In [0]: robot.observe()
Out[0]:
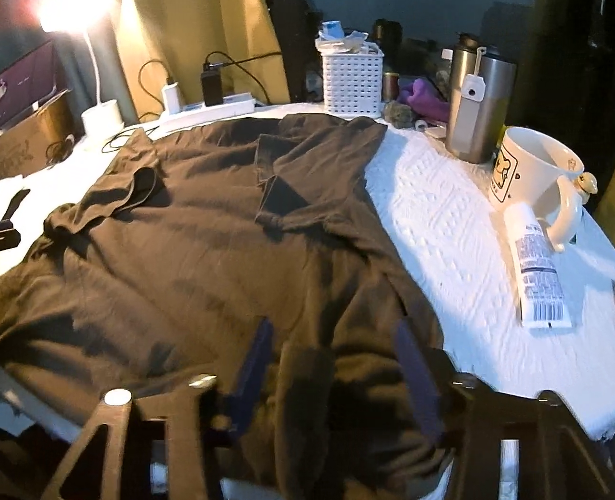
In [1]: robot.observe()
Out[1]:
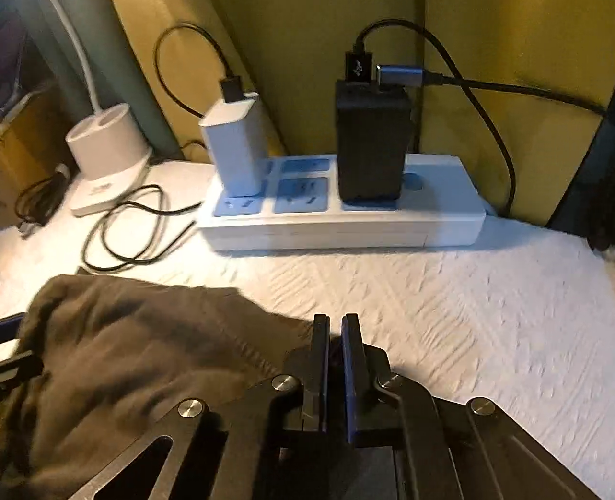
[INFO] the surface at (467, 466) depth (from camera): 4.9 cm
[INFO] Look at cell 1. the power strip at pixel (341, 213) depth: 17.0 cm
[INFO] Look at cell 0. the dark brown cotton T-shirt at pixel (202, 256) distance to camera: 24.3 cm
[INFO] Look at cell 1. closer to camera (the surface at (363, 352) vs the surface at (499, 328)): The surface at (363, 352)
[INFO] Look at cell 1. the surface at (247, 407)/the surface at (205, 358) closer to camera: The surface at (247, 407)
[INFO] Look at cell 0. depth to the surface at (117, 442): 4.8 cm
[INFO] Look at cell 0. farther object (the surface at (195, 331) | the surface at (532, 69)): The surface at (532, 69)
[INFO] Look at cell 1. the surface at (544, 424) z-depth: 9.3 cm
